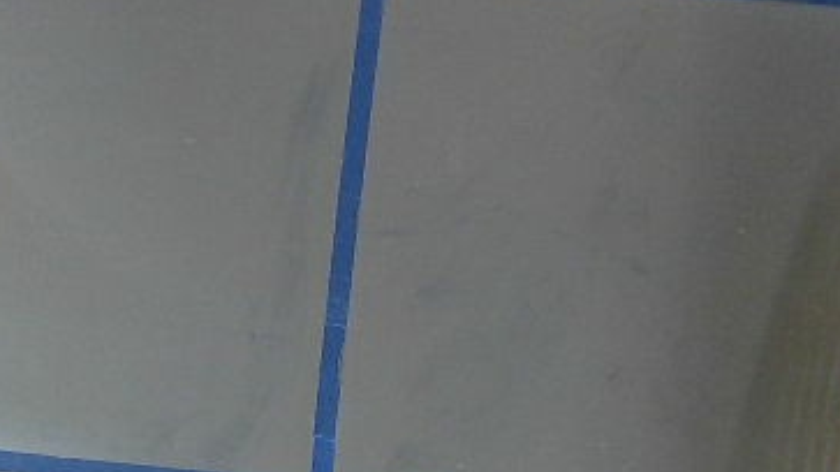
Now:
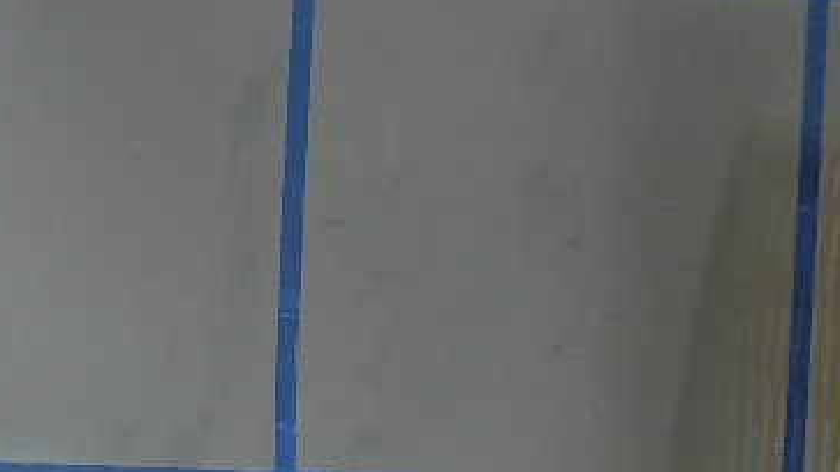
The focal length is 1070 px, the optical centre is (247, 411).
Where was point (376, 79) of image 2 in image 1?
[442, 84]
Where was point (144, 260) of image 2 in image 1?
[191, 259]
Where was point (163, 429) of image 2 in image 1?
[199, 432]
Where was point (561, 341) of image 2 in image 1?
[615, 368]
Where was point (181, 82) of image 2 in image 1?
[240, 77]
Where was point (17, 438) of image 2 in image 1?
[52, 431]
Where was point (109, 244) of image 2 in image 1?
[156, 240]
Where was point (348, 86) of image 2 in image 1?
[412, 90]
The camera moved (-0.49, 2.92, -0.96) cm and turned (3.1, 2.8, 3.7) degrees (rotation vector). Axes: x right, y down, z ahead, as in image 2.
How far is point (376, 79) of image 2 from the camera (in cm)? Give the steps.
Same point in image 1: (442, 84)
Lens distortion: small
Without the rotation = (442, 84) rotated by (-3.1, -2.8, -3.7) degrees = (367, 138)
Disparity in y = 138 - 79 = 59 px
Pixels from centre = 138 - 411 = -273 px
Depth = (focal length · move down - pixels from centre · move ahead) / disparity = (1070 · 2.92 - (-273) · (-0.96)) / 59 = (3124.4 - 262.08) / 59 = 2862.32 / 59 = 48.5 cm
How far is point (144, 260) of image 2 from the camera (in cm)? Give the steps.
Same point in image 1: (191, 259)
Lens distortion: small
Without the rotation = (191, 259) rotated by (-3.1, -2.8, -3.7) degrees = (131, 323)
Disparity in y = 323 - 260 = 63 px
Pixels from centre = 323 - 411 = -88 px
Depth = (focal length · move down - pixels from centre · move ahead) / disparity = (1070 · 2.92 - (-88) · (-0.96)) / 63 = (3124.4 - 84.48) / 63 = 3039.92 / 63 = 48.3 cm
